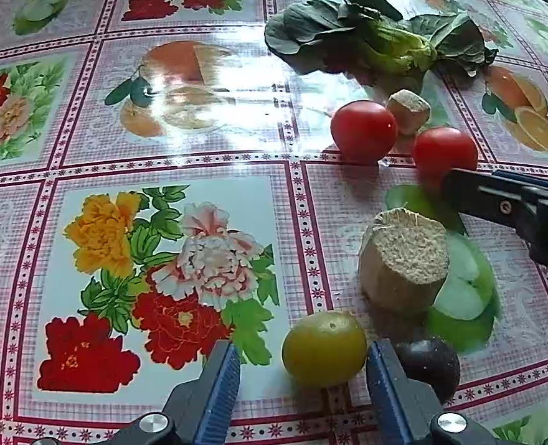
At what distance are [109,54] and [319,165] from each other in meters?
0.163

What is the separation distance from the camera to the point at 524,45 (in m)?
0.289

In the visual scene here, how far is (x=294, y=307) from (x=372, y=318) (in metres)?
0.031

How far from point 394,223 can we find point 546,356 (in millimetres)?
99

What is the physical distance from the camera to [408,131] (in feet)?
0.654

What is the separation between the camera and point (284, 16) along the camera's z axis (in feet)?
0.808

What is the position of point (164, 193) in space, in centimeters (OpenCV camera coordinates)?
(-5.0, -1.4, 16.9)

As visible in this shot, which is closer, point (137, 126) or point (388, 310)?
point (388, 310)

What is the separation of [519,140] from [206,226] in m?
0.216

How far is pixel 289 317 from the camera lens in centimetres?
14.0

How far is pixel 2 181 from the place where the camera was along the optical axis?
168 millimetres

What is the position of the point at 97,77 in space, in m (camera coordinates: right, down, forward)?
(-0.113, -0.093, 0.213)

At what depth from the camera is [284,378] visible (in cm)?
12.6

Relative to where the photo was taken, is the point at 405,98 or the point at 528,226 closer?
the point at 528,226

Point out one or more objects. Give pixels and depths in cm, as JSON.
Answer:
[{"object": "yellow-green plum", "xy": [324, 348], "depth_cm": 11.3}, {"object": "dark purple plum", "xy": [430, 364], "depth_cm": 11.1}, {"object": "table", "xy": [85, 192], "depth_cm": 16.7}]

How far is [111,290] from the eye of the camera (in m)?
0.140

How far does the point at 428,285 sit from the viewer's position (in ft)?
0.407
